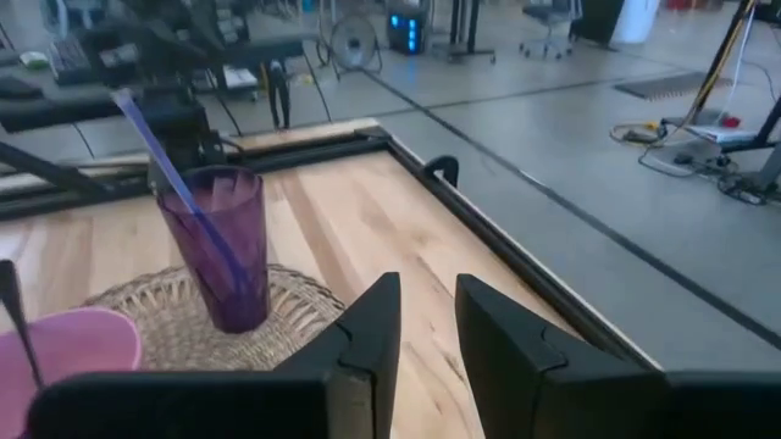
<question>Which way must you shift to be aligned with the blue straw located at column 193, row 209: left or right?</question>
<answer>Should be left.</answer>
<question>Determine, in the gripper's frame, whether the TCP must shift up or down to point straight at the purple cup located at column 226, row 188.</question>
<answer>The gripper should go down.</answer>
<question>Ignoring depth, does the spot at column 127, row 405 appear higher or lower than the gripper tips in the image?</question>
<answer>In the image, the spot at column 127, row 405 appears lower than the gripper tips.</answer>
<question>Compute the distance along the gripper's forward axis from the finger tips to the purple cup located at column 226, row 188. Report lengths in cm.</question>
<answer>Close to 27.5 centimeters.</answer>
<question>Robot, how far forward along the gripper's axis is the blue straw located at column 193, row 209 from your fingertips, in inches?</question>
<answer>Roughly 7.9 inches ahead of the tips.</answer>
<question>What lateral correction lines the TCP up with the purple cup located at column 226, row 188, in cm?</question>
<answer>That's 17.3 centimeters left.</answer>
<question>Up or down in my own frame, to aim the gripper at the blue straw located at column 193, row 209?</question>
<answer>The gripper should go down.</answer>
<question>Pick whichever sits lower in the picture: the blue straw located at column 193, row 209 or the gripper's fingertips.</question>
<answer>In the picture, the gripper's fingertips appear lower than the blue straw located at column 193, row 209.</answer>
